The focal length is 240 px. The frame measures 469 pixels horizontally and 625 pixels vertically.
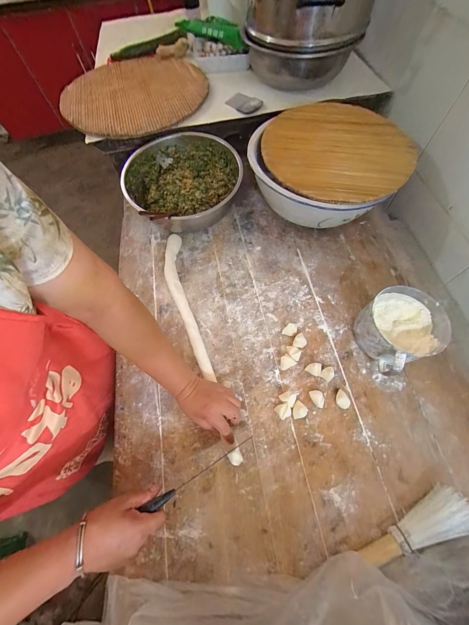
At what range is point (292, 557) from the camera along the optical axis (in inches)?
15.68

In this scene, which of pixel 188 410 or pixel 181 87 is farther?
pixel 181 87

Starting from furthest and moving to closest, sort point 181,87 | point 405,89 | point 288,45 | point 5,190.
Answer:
point 181,87
point 405,89
point 288,45
point 5,190

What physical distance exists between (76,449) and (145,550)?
214 millimetres

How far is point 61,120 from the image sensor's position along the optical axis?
6.070ft

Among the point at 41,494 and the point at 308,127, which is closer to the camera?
the point at 41,494

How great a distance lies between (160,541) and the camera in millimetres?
412

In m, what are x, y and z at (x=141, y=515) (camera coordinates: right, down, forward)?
(-0.132, 0.288, 0.344)

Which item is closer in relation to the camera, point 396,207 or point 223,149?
point 223,149

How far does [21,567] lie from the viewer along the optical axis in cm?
27.1

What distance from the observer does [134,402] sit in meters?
0.502

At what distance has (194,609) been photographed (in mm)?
357

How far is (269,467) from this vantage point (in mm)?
449

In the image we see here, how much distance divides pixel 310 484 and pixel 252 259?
1.647 feet

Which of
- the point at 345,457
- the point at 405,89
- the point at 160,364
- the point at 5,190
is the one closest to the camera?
the point at 5,190

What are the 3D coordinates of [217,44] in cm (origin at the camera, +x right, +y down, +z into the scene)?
(-5.2, -83.8, 75.8)

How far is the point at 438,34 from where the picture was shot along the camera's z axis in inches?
20.00

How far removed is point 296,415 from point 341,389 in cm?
10.9

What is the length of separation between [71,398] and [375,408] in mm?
561

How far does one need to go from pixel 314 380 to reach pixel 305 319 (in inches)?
5.48

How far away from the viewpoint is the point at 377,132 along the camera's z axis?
1.976 ft

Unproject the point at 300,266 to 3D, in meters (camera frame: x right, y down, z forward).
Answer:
(0.170, -0.119, 0.626)

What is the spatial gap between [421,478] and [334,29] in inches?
36.68
